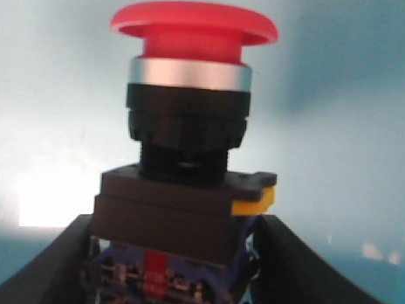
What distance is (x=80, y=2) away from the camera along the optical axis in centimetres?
16.8

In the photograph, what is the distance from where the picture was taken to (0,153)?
0.590 ft

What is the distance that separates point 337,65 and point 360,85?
0.013 metres

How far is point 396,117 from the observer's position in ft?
0.605

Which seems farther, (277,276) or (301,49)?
(301,49)

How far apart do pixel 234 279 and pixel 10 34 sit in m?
0.135

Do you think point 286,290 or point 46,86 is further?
point 46,86

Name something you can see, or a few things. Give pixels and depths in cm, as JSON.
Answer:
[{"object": "red button", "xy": [191, 162], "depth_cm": 9.6}]

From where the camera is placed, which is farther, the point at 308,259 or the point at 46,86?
the point at 46,86

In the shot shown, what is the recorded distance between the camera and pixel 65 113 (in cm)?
17.8

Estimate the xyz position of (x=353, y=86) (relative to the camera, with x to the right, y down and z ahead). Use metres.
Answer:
(0.063, -0.027, 0.181)

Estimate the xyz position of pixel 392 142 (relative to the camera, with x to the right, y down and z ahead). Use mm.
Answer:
(80, -4, 187)

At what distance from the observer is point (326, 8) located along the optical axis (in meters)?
0.173

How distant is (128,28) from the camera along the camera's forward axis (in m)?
0.095

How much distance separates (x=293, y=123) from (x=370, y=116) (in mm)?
32

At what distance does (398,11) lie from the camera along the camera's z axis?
0.573 ft

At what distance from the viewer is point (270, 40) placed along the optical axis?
0.098m

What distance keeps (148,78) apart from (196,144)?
0.018 m
